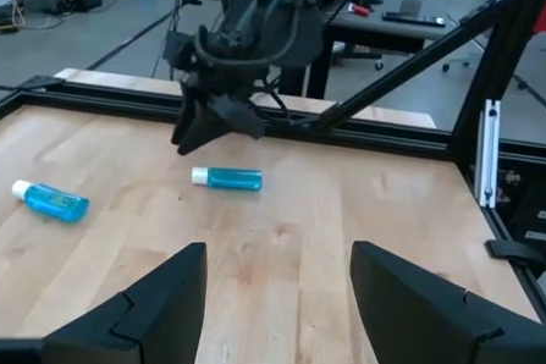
Is the white cap seen at <197, 171> within 40 inches of the gripper's fingertips in a straight line? Return a boolean.
=> True
Reply with right or left: which side of the small teal tube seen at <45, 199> is the white cap seen at <197, 171> on in the image?
=> Right.
